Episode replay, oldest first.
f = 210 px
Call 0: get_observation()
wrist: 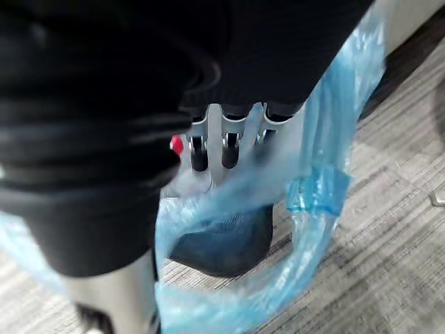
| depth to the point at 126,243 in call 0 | 6.1 cm |
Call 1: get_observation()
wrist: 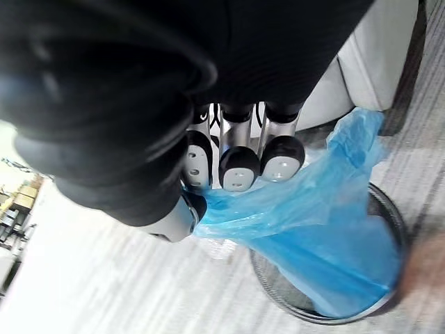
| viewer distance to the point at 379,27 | 36.1 cm |
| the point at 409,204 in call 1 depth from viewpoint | 45.2 cm |
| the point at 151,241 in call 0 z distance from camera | 6.9 cm |
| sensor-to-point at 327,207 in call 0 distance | 12.9 cm |
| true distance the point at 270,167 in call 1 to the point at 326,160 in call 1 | 4.4 cm |
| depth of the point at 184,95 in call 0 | 6.7 cm |
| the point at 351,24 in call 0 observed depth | 6.1 cm |
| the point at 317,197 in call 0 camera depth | 13.4 cm |
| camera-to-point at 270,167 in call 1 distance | 11.5 cm |
